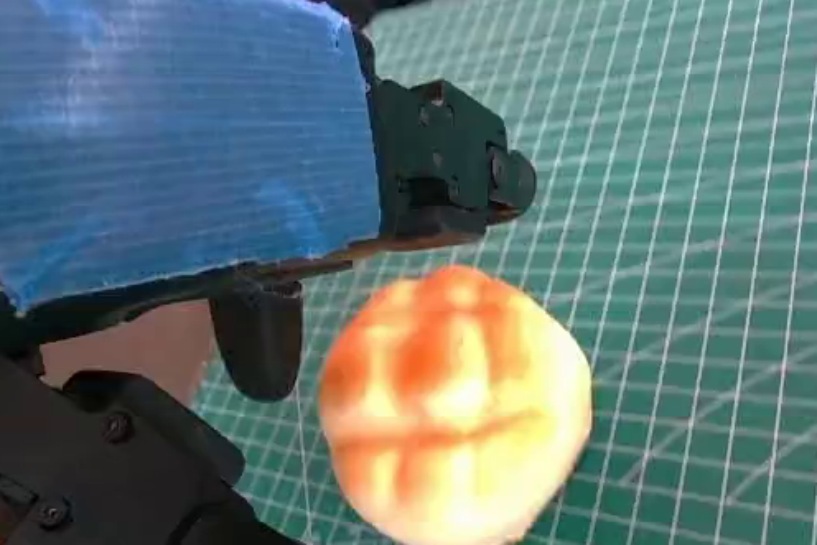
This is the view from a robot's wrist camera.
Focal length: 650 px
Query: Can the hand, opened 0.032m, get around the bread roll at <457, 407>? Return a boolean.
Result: false
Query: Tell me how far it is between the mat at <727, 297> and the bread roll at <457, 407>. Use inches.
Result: 3.6in
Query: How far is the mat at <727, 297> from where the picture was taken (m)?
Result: 0.182m
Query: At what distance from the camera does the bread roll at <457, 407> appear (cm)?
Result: 15.5cm
